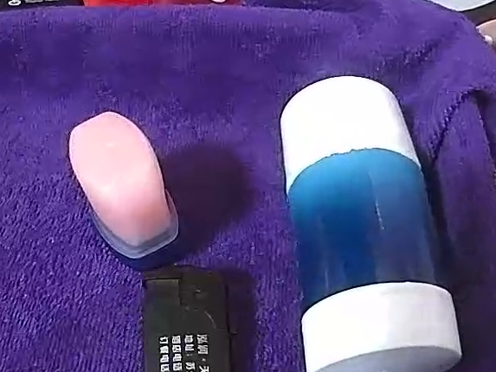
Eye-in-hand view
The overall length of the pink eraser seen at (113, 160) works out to 3.7 centimeters.
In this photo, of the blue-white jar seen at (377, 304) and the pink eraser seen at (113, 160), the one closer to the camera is the blue-white jar.
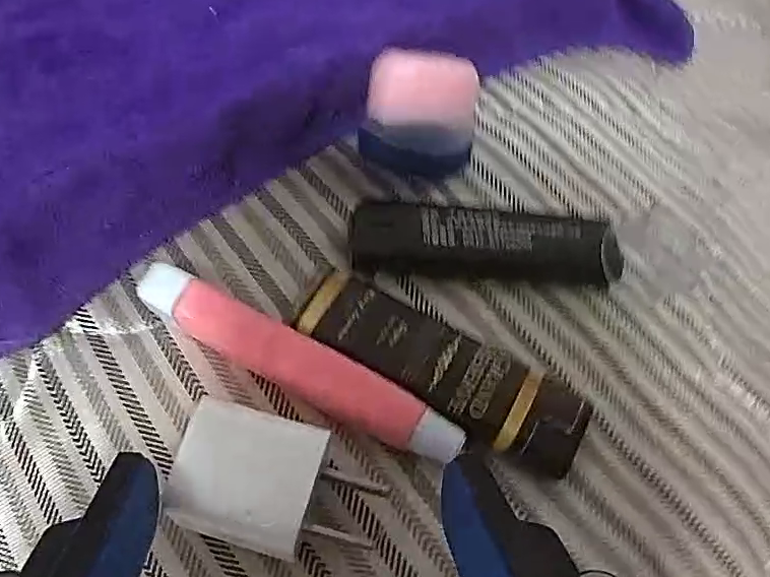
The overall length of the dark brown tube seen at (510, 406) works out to 7.7 centimeters.
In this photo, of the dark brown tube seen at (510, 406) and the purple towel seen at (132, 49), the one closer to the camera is the dark brown tube.
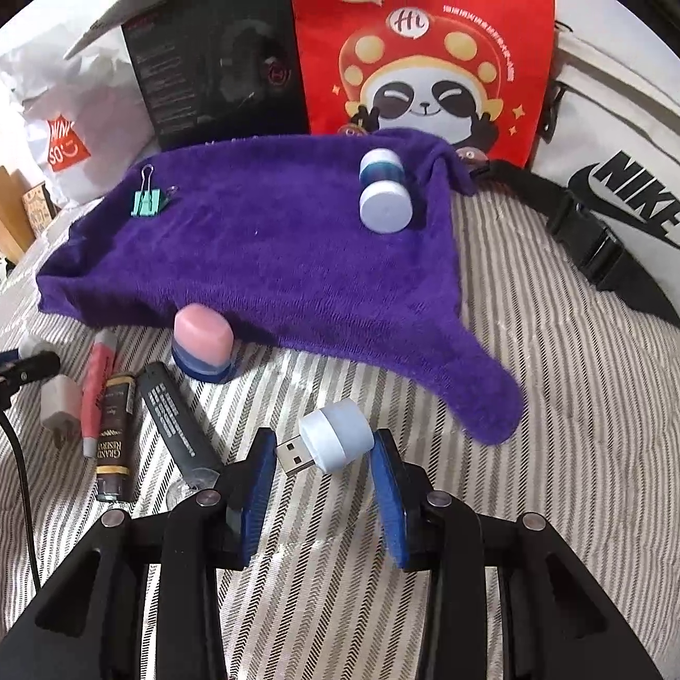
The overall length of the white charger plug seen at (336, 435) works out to 3.5 centimeters.
